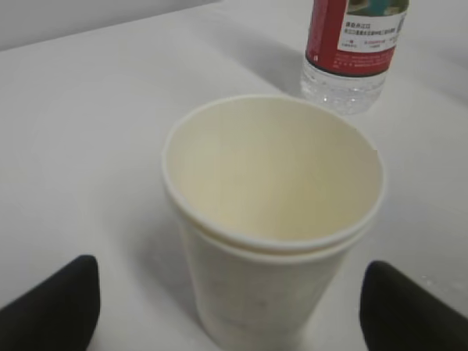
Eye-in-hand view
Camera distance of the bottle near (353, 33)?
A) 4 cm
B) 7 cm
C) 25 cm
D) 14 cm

C)

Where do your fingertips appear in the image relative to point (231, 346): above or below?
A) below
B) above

B)

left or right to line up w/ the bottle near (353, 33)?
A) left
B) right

B)

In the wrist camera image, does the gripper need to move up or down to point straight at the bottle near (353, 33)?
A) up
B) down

A)

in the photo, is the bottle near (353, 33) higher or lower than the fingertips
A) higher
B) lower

A)

